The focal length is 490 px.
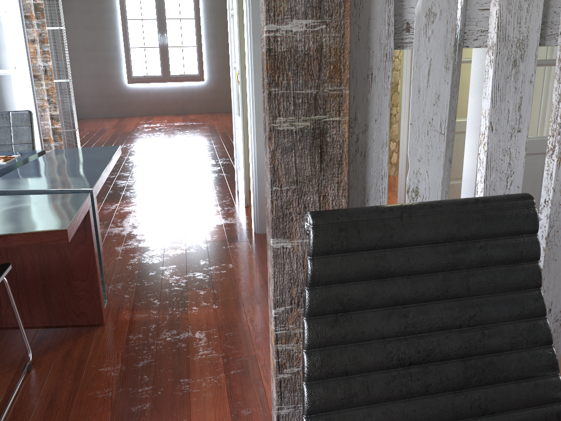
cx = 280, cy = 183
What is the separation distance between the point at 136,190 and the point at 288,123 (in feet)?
13.0

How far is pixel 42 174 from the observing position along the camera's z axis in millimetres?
2635

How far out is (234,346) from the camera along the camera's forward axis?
2.18 metres

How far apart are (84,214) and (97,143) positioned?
5.51 metres

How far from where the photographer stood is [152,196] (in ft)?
14.8

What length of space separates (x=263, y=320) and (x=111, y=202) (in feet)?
8.14

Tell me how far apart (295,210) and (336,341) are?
0.35 meters

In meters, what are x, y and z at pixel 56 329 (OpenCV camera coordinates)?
(-1.09, 0.71, 2.36)

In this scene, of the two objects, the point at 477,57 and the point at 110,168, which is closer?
the point at 477,57

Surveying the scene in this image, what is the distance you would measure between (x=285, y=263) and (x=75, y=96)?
1008 centimetres

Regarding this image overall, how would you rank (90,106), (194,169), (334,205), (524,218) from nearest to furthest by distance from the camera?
(524,218)
(334,205)
(194,169)
(90,106)

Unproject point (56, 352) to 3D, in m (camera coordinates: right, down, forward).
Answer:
(-1.00, 0.76, 2.17)

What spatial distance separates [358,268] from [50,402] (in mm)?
1619

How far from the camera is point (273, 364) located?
119 cm

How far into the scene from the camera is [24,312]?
92.5 inches

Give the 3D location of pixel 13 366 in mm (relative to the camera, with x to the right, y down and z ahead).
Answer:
(-1143, 785, 2080)

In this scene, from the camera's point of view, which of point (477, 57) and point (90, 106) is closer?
point (477, 57)

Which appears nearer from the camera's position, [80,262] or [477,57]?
[80,262]

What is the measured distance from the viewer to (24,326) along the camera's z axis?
237 centimetres

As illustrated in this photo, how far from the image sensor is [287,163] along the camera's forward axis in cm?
105

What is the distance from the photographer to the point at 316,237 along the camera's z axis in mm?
782

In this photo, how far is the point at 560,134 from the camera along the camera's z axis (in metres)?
1.21

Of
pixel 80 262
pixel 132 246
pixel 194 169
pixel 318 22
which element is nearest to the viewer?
pixel 318 22
